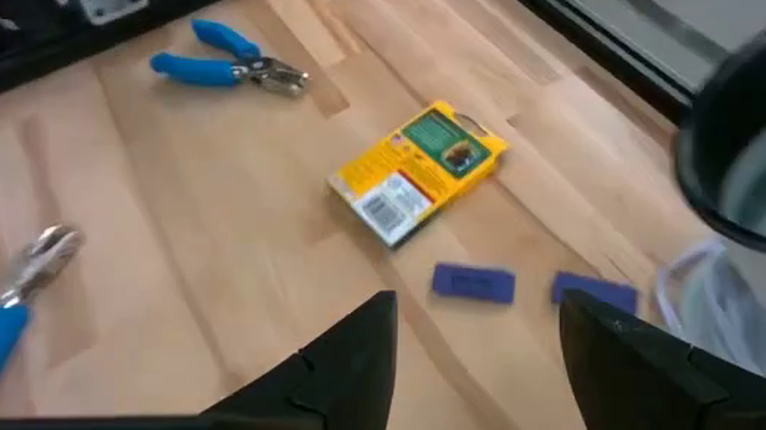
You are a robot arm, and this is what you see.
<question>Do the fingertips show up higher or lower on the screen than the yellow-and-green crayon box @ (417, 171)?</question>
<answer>Lower.</answer>
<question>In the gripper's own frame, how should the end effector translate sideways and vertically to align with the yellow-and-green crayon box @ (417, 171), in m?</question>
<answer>Left 0.028 meters; down 0.022 meters.</answer>
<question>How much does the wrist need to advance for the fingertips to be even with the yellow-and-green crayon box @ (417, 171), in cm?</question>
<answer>23.5 centimeters.</answer>
